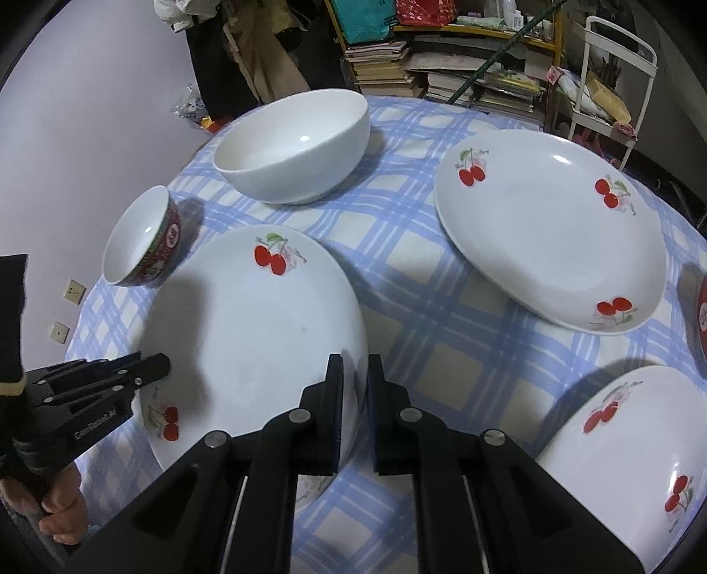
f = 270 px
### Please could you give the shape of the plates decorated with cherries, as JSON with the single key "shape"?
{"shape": "round"}

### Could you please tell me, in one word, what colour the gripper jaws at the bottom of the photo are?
Black

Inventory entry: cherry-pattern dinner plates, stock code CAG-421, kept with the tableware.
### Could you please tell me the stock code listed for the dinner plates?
CAG-421

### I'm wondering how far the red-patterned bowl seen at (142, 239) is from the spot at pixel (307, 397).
approximately 0.293 meters

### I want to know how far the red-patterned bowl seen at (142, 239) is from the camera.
approximately 0.245 meters

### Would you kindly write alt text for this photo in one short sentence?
Robot grippers reach over cherry-decorated plates and bowls on a blue and white checked tablecloth.

